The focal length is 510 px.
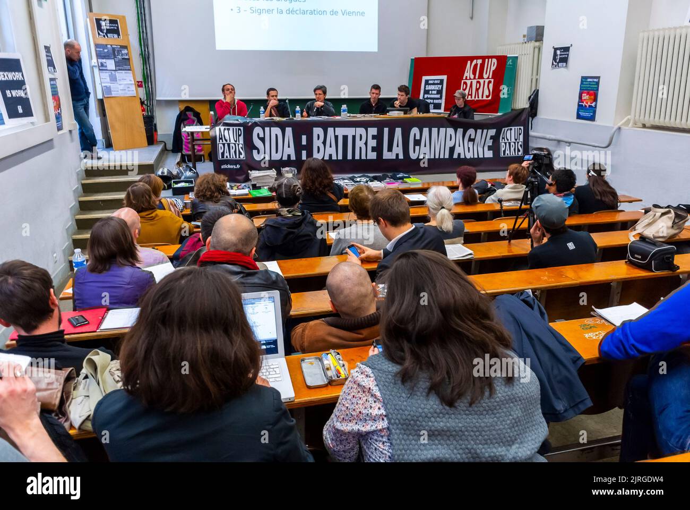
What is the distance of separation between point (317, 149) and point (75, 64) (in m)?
3.17

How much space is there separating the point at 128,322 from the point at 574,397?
185 cm

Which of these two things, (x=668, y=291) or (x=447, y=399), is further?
(x=668, y=291)

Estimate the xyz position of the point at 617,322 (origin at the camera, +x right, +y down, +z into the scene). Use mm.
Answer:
(1195, 297, 2240)

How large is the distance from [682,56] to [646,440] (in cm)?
596

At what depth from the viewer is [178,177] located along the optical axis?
20.6ft

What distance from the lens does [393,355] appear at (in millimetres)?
1270

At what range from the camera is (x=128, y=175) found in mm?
6508

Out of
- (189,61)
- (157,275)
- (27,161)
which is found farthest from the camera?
(189,61)

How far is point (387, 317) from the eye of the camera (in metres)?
1.31

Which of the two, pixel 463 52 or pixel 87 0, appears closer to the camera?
pixel 87 0

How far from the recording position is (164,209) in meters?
4.20

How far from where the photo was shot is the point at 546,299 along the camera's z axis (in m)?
3.05

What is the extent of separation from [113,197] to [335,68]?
5364mm

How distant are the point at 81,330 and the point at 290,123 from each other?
4604mm

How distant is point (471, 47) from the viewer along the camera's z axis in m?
10.6

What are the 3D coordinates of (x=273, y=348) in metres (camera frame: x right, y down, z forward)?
(-0.27, 0.35, 1.94)

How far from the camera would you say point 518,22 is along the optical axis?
9867 mm

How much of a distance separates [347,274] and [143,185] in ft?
7.42

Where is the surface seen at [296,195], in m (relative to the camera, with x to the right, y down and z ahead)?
(-0.35, -0.43, 3.68)

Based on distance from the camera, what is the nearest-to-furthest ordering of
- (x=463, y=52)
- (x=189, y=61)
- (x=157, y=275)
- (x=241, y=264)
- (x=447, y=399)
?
(x=447, y=399) → (x=241, y=264) → (x=157, y=275) → (x=189, y=61) → (x=463, y=52)

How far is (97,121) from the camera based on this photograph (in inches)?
328

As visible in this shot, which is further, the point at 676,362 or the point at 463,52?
the point at 463,52
